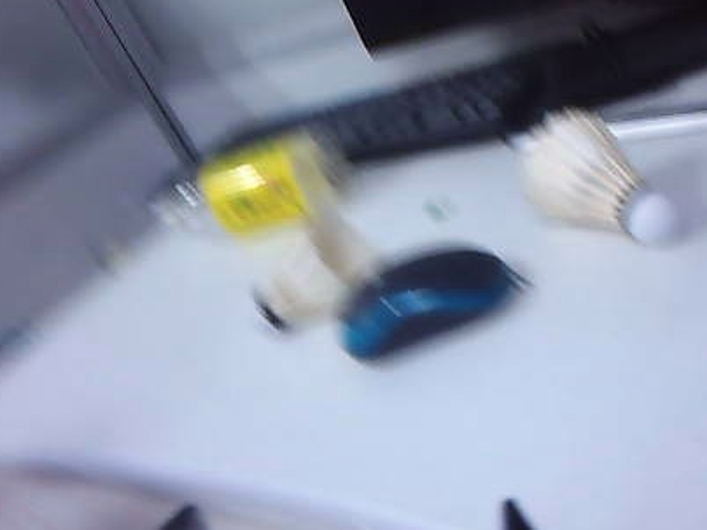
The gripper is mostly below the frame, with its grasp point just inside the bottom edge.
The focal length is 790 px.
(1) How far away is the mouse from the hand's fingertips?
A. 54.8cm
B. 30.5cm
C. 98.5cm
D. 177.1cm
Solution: B
